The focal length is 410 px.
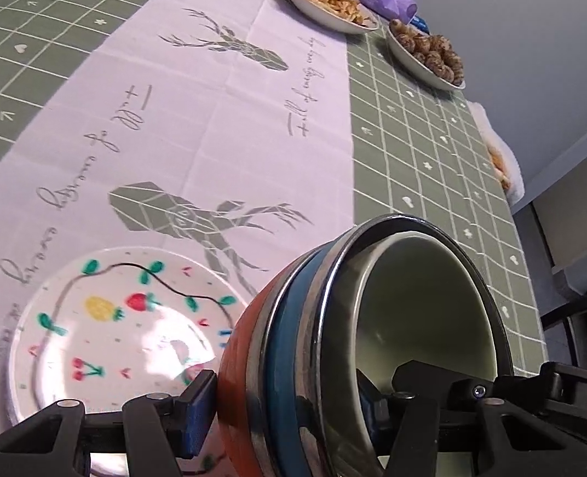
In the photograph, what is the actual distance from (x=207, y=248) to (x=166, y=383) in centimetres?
10.7

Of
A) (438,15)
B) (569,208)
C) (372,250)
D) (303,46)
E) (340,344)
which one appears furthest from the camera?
(569,208)

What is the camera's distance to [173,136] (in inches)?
12.90

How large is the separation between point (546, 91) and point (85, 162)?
1.436 m

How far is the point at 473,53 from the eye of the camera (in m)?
1.101

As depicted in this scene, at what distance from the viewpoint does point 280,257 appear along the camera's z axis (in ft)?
1.012

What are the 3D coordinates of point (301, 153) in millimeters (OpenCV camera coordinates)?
(8, -83, 394)

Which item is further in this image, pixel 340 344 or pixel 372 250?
pixel 372 250

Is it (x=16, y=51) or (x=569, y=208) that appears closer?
(x=16, y=51)

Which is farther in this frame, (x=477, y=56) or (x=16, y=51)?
(x=477, y=56)

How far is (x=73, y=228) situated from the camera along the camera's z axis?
0.240 metres

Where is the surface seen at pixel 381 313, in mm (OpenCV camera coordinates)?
(40, 33, 178)

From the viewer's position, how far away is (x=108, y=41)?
363 millimetres

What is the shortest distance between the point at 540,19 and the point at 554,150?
57.1 centimetres

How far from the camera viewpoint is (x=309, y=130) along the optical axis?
0.424m

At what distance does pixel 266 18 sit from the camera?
1.788 feet

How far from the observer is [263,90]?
429 millimetres

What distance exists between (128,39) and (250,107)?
0.158 metres

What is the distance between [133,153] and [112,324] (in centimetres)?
15.1

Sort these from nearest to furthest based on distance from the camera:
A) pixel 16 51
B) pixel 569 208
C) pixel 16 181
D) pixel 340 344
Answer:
pixel 340 344 → pixel 16 181 → pixel 16 51 → pixel 569 208

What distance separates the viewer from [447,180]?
51.9 cm

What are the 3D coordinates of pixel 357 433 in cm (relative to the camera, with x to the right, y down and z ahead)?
(1.7, 5.0, 9.6)

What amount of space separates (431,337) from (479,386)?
0.041 meters
